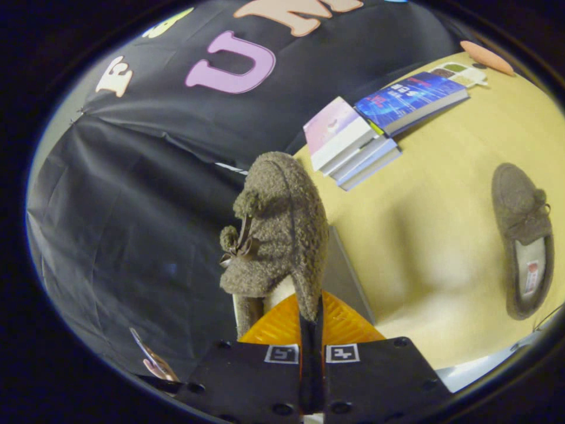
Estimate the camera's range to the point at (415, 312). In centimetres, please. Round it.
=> It's roughly 20 centimetres from the lens.
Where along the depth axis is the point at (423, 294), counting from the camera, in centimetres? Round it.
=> Around 21 centimetres.
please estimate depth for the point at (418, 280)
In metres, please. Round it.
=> Estimated at 0.22 metres.
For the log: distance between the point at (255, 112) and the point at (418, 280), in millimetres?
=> Close to 806 millimetres.
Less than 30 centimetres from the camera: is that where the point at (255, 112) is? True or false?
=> False
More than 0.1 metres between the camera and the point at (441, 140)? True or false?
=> True
